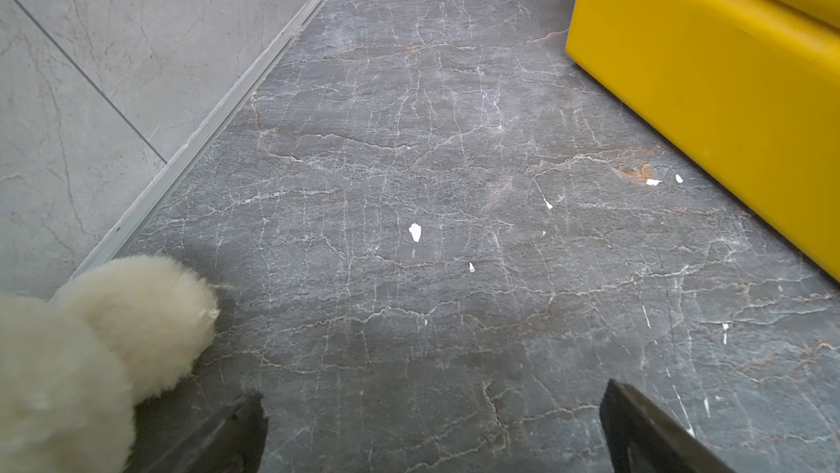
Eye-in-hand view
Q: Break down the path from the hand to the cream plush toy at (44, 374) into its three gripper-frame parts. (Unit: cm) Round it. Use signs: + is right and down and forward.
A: -10, -1, 0
